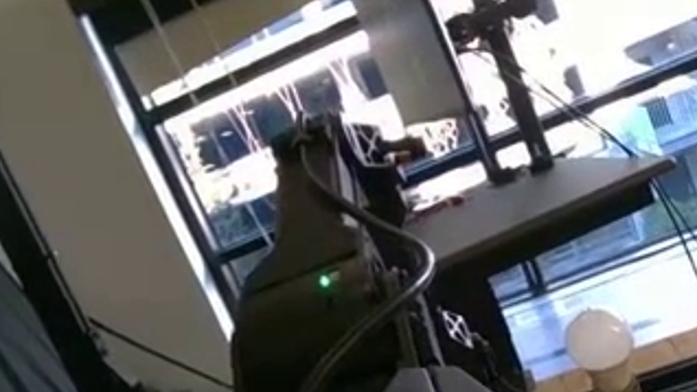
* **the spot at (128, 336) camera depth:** 3.82 m
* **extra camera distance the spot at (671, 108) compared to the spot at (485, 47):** 1.91 m
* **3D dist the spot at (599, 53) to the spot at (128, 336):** 2.83 m
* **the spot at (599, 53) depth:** 3.50 m
